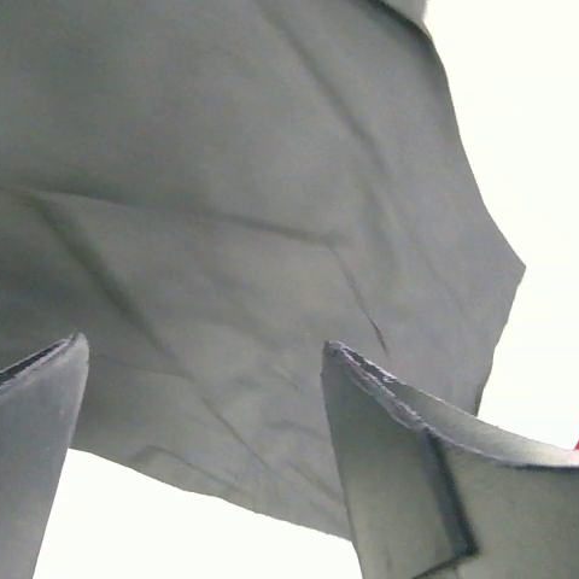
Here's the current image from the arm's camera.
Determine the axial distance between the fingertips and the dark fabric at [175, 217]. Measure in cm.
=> 12.1 centimeters
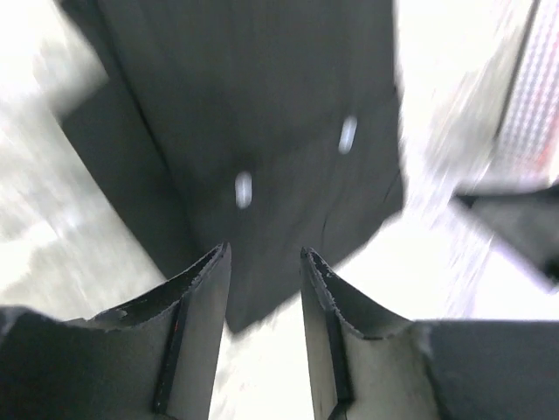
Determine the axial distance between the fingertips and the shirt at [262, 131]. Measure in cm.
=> 10.7 centimeters
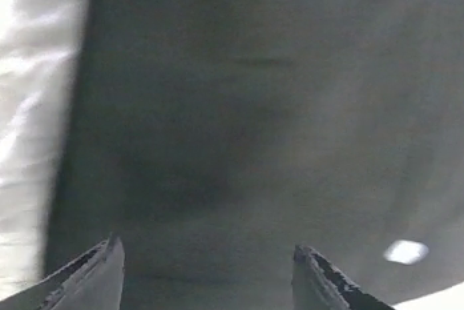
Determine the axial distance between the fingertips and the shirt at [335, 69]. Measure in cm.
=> 7.4 centimeters
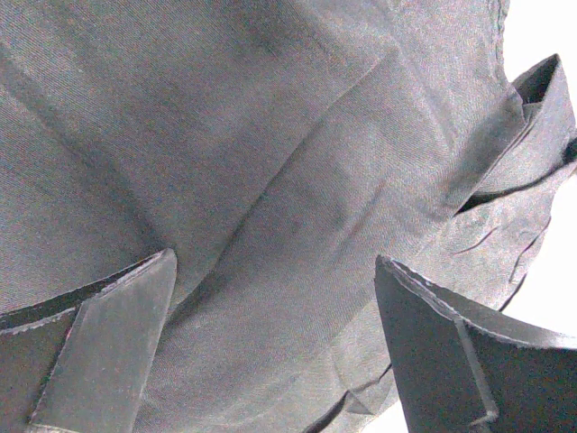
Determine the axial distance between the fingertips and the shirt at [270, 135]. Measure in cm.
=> 4.0 centimeters
